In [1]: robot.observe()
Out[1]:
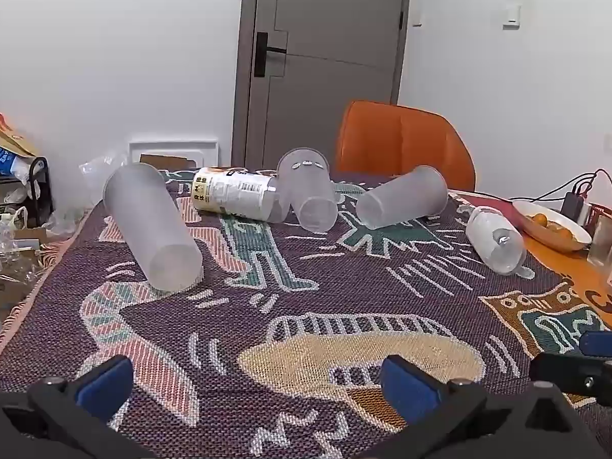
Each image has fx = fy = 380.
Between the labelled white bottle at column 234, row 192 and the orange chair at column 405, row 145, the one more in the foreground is the labelled white bottle.
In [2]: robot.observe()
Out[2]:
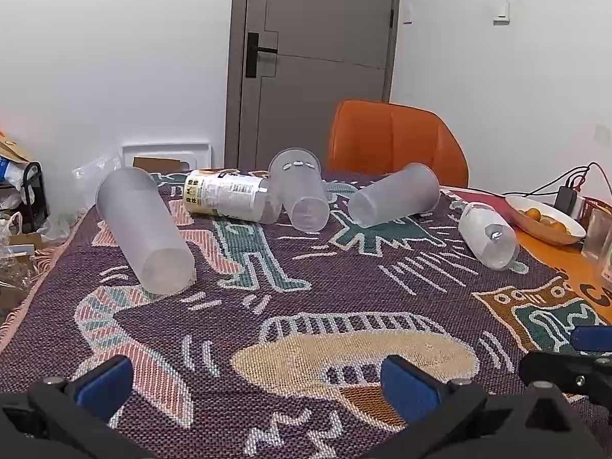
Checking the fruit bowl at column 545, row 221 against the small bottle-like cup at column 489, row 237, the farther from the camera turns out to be the fruit bowl.
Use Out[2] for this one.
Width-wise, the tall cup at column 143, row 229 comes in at 63 millimeters.
